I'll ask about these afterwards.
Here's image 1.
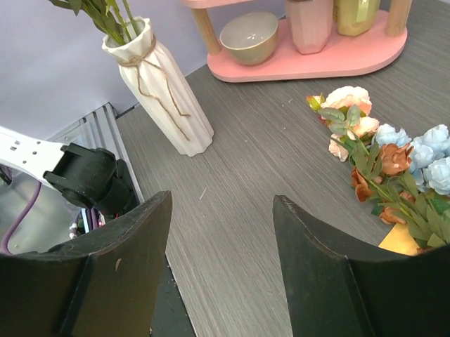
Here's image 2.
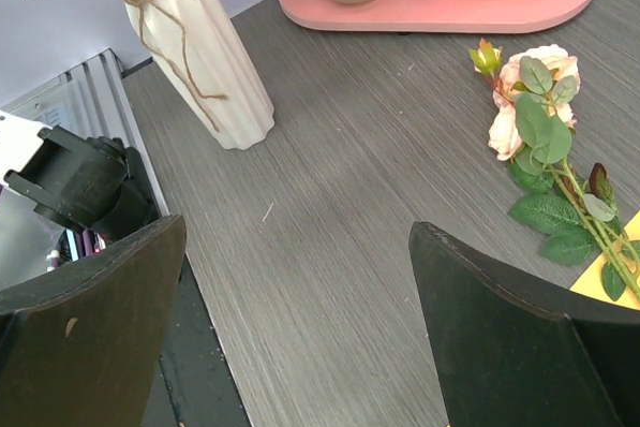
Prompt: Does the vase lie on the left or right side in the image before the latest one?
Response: Left

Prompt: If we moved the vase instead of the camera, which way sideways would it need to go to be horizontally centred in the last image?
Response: Right

